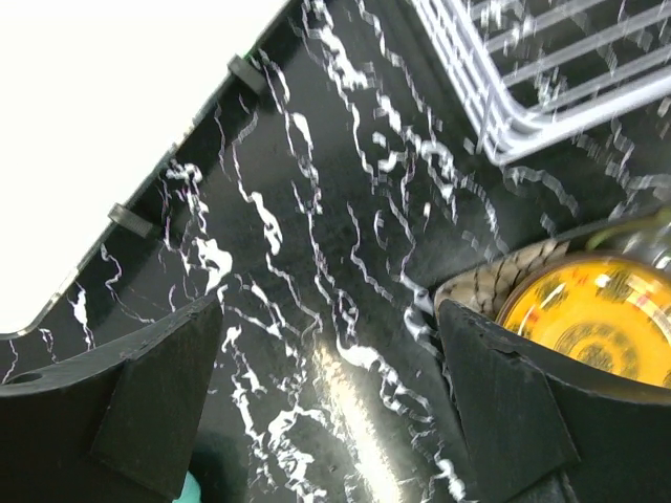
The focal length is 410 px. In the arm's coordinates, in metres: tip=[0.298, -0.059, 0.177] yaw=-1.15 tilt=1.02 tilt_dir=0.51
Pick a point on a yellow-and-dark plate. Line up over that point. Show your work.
Yellow-and-dark plate: pixel (598, 309)
Going straight down, the gripper lands at: (363, 312)
Offset right in the image ≈ 0.161 m
Offset up in the image ≈ 0.003 m
Image right, in the arm's axes = (cos(yaw), sin(yaw)) = (cos(-1.15), sin(-1.15)) = (0.408, -0.913)
Image up, in the arm's axes = (-sin(yaw), cos(yaw)) = (0.913, 0.408)
Move = offset right × image right + offset up × image up = 0.161 × (0.408, -0.913) + 0.003 × (0.913, 0.408) = (0.068, -0.146) m
Goal = tip + move = (0.298, -0.059) + (0.068, -0.146) = (0.366, -0.205) m
Length of the move = √(0.068² + (-0.146)²) = 0.161 m
Lined up to begin with (within 0.02 m)? 0.161 ≥ 0.02, so no
